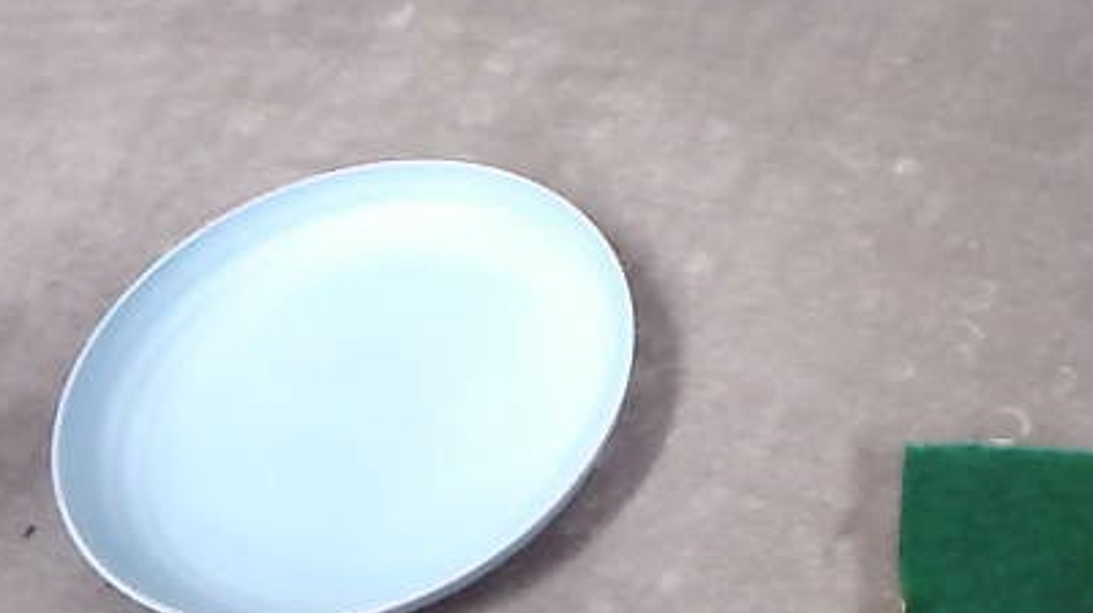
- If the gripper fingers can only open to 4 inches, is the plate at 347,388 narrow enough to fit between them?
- No
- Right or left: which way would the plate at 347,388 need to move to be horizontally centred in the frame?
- Right
